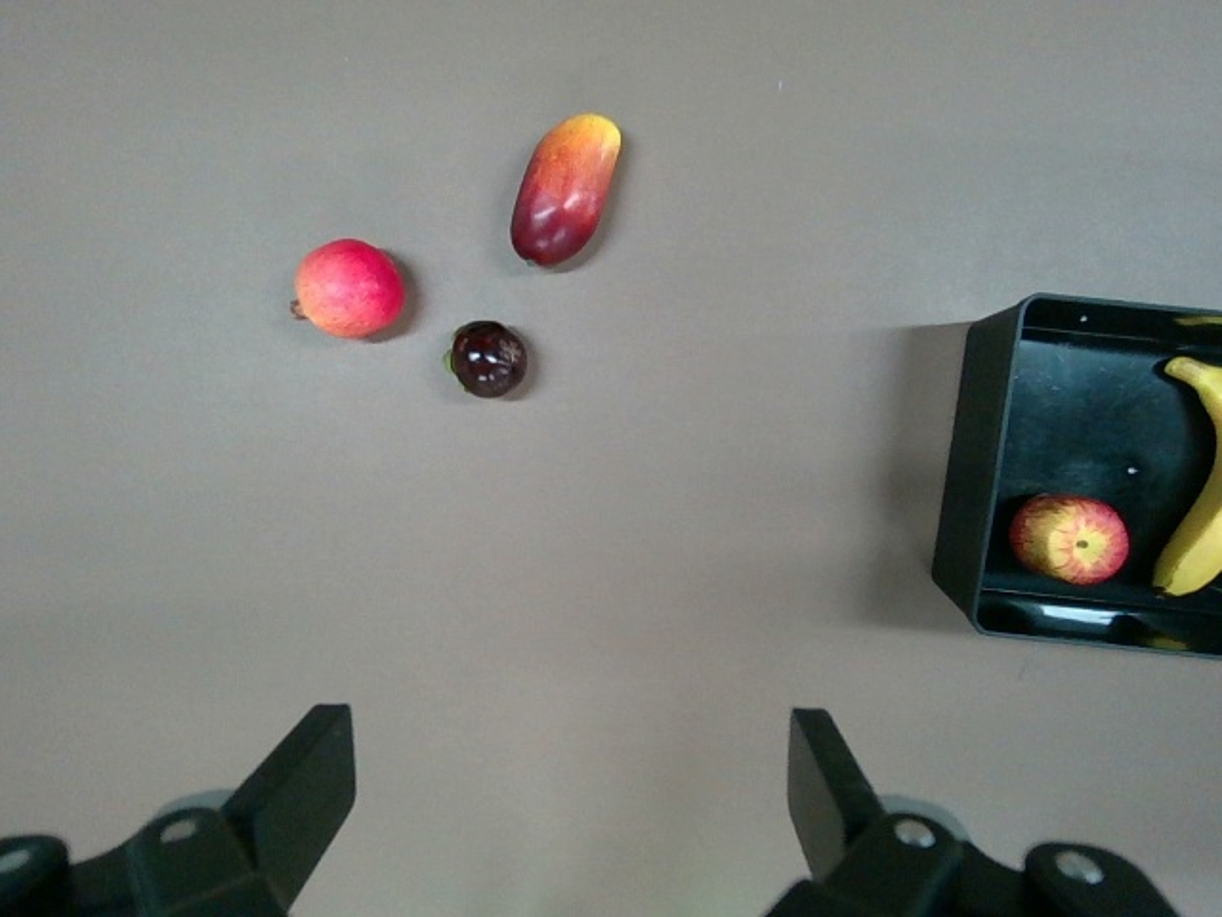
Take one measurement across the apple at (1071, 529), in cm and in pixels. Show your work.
Real span ~ 6.4 cm
Edge pixels: (1057, 577), (1082, 496)
Span in pixels = sqrt((1082 - 1057)**2 + (577 - 496)**2) = 85 px
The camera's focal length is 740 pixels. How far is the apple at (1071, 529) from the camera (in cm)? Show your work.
Distance = focal length * real span / span in pixels = 740 * 6.4 / 85 = 55.7 cm
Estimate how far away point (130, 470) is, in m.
0.641
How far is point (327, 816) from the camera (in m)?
0.139
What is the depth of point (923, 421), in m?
0.612
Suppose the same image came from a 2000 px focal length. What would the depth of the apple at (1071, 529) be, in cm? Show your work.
Distance = focal length * real span / span in pixels = 2000 * 6.4 / 85 = 150.6 cm
